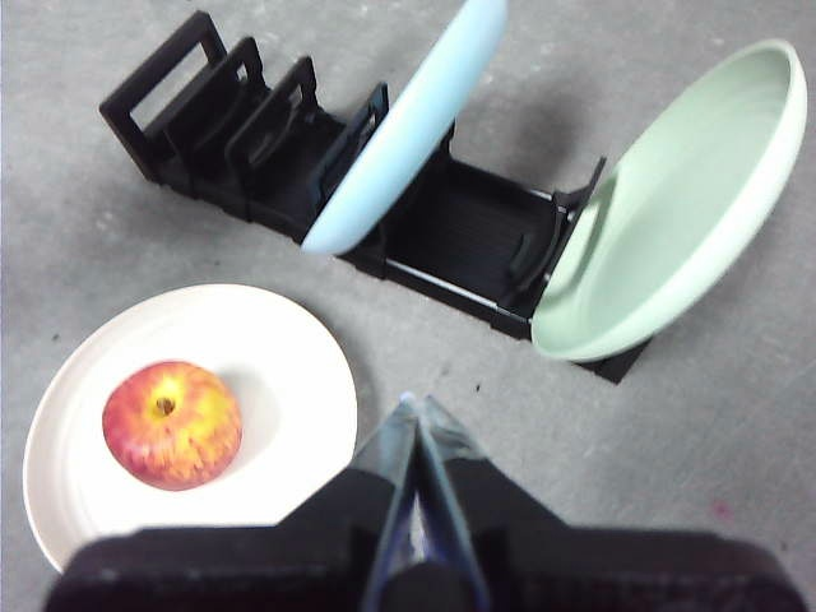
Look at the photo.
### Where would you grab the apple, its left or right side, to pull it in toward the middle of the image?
right

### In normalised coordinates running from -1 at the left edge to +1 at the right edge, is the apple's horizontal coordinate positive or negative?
negative

